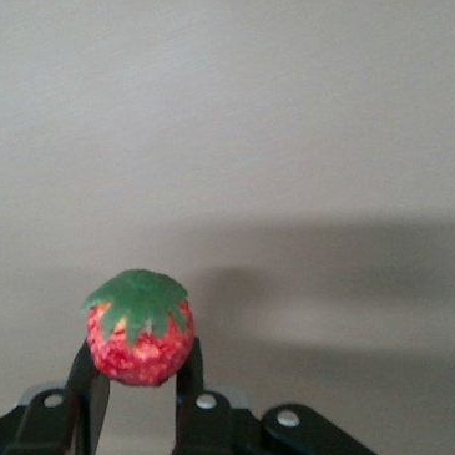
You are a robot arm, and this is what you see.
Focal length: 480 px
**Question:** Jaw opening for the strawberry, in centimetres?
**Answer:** It measures about 3 cm.

